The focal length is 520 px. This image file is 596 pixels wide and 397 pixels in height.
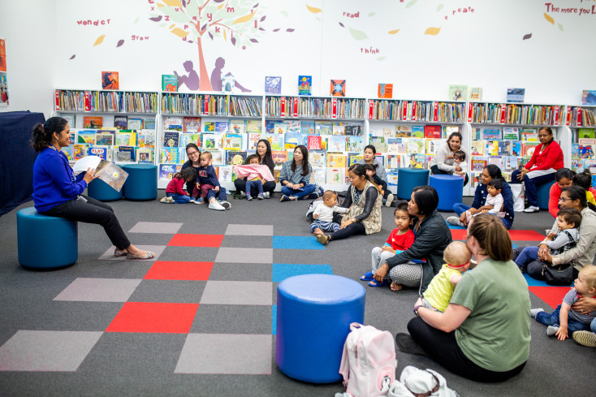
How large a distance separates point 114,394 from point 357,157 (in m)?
6.80

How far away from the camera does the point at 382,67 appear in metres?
8.85

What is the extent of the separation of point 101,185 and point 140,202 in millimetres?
622

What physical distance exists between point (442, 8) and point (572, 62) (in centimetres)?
247

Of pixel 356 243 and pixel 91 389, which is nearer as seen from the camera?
pixel 91 389

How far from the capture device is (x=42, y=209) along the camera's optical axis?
4.29 meters

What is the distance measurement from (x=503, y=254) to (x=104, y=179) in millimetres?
5426

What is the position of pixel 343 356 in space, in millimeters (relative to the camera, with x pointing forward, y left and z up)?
(2588, -229, -785)

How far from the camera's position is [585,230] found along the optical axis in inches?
166

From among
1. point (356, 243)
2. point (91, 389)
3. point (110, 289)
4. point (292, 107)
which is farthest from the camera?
point (292, 107)

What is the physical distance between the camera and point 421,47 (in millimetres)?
8844

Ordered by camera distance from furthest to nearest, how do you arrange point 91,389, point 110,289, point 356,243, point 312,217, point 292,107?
point 292,107
point 312,217
point 356,243
point 110,289
point 91,389

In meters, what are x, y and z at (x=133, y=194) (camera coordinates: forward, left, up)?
(7.62, 2.41, 0.06)

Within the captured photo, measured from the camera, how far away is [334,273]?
15.0 feet

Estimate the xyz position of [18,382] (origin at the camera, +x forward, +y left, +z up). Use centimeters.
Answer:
(258, 139, -91)

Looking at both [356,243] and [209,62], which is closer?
[356,243]

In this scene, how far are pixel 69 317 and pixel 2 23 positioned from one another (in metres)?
5.26

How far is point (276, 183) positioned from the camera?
8.80m

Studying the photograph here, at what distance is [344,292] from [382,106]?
6510 millimetres

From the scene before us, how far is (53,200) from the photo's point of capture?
14.0 ft

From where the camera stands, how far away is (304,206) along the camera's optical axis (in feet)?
25.2

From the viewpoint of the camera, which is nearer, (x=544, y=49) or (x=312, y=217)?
(x=312, y=217)

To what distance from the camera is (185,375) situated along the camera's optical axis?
8.89 ft
